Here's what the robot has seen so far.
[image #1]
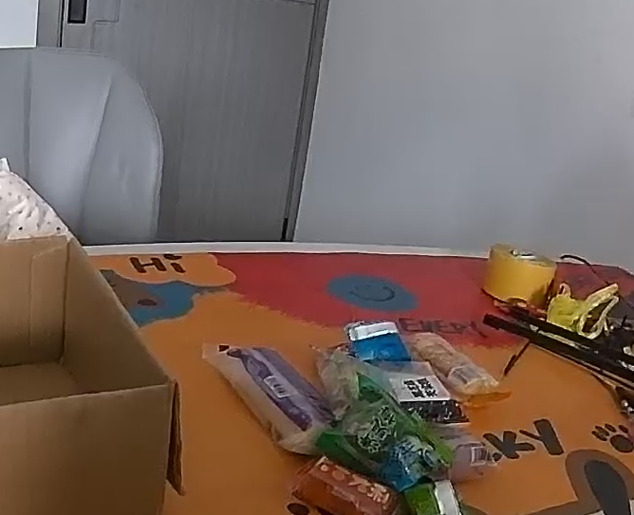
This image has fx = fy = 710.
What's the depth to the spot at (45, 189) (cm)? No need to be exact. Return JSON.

{"estimate_cm": 119}

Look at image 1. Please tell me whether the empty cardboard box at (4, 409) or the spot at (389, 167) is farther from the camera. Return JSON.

{"estimate": "spot at (389, 167)"}

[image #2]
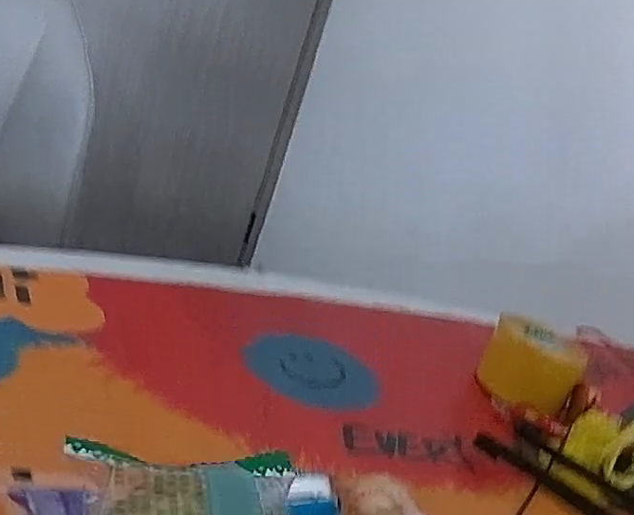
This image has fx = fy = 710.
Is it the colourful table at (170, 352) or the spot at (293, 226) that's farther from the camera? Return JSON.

{"estimate": "spot at (293, 226)"}

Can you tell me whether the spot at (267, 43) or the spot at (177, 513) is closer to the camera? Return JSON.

{"estimate": "spot at (177, 513)"}

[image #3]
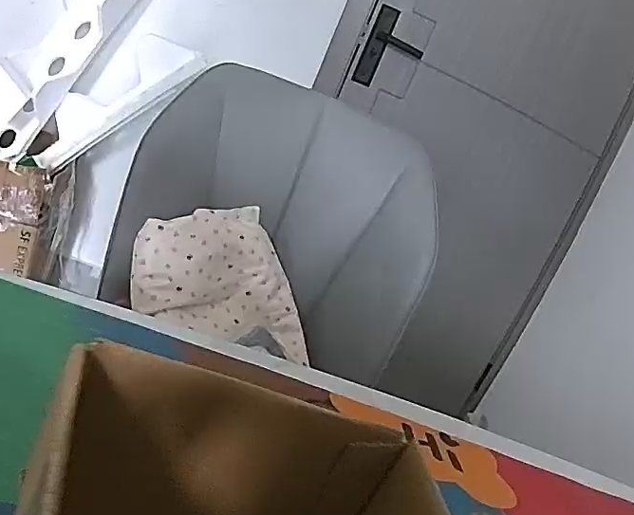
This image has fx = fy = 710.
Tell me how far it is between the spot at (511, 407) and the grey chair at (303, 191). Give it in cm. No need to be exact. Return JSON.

{"estimate_cm": 121}

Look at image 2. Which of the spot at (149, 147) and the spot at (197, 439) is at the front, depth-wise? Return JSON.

{"estimate": "spot at (197, 439)"}

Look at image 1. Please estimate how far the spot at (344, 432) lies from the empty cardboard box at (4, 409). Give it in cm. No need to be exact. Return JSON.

{"estimate_cm": 20}

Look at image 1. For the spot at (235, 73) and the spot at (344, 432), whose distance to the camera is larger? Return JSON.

{"estimate": "spot at (235, 73)"}

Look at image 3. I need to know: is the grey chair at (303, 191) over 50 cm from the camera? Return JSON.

{"estimate": true}

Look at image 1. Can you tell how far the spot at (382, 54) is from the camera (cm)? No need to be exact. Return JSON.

{"estimate_cm": 188}

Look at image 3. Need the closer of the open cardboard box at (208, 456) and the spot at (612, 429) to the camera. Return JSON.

{"estimate": "open cardboard box at (208, 456)"}

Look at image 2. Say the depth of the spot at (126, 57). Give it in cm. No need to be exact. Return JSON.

{"estimate_cm": 181}

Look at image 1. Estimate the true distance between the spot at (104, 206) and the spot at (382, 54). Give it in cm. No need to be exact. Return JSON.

{"estimate_cm": 99}

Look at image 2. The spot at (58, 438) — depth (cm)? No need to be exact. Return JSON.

{"estimate_cm": 32}

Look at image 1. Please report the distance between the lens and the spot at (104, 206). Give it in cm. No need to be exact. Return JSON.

{"estimate_cm": 119}

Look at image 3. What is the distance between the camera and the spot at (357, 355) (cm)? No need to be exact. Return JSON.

{"estimate_cm": 104}

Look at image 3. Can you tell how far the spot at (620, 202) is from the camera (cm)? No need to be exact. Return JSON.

{"estimate_cm": 185}

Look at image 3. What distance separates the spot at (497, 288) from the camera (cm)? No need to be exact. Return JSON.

{"estimate_cm": 211}

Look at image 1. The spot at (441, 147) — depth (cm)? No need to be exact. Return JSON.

{"estimate_cm": 163}

